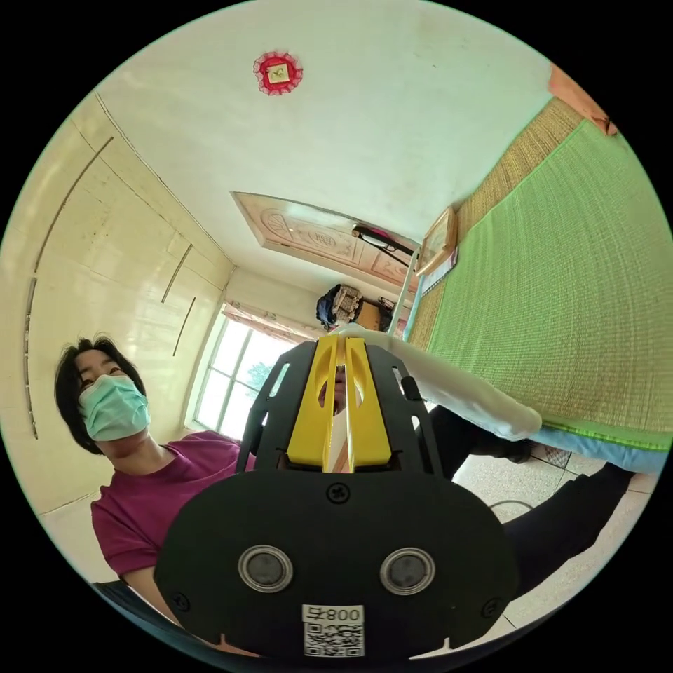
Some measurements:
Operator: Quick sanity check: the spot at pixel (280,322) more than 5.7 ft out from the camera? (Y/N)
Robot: Y
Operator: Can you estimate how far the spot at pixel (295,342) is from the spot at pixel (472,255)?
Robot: Somewhere around 9.2 ft.
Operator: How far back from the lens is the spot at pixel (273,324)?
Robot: Maybe 10.3 ft.
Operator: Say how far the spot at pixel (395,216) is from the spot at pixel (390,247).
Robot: 0.9 ft
